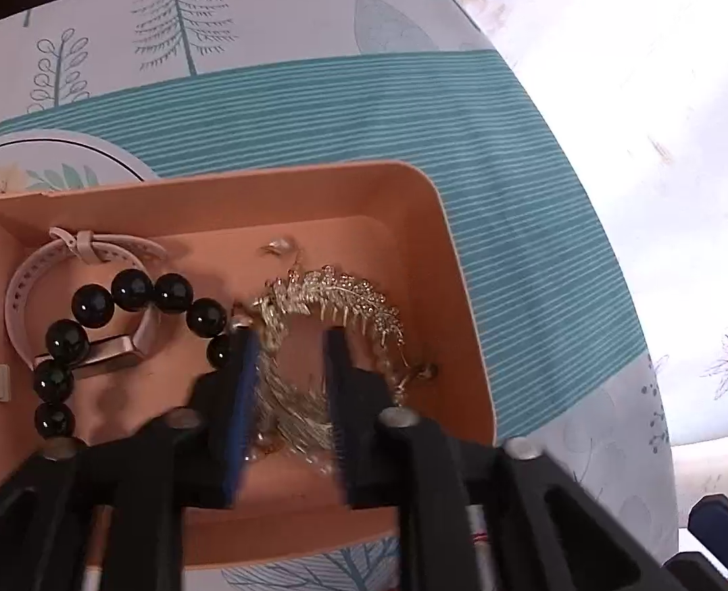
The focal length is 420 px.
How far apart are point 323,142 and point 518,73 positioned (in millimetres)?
280

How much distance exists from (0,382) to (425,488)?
0.143 meters

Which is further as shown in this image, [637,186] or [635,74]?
[637,186]

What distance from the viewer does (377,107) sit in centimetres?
21.0

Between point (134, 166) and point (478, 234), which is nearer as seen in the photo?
point (134, 166)

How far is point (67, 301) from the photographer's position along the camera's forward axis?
140 millimetres

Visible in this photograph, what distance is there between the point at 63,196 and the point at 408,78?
19.7cm

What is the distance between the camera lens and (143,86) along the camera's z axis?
175 millimetres

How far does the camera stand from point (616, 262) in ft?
0.761

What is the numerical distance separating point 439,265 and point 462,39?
19.5 cm

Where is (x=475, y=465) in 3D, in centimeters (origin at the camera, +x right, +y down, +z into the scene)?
(2.3, 3.4, 7.6)

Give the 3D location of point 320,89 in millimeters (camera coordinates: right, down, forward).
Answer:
(-21, -110, 203)

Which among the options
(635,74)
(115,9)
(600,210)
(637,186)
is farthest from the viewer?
(600,210)

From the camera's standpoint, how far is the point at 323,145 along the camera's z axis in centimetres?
19.4

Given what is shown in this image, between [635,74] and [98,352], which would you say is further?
[635,74]

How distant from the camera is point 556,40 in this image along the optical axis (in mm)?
287

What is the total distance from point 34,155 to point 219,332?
0.445 ft

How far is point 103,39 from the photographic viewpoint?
6.87 inches

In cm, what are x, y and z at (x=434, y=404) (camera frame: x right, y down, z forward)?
(3.0, 4.6, 16.8)

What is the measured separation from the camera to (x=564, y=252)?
0.724ft

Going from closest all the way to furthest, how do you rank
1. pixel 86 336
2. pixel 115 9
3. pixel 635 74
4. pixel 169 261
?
pixel 86 336
pixel 169 261
pixel 115 9
pixel 635 74

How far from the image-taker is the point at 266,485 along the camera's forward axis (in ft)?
0.485

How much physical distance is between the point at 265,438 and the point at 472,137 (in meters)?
0.190
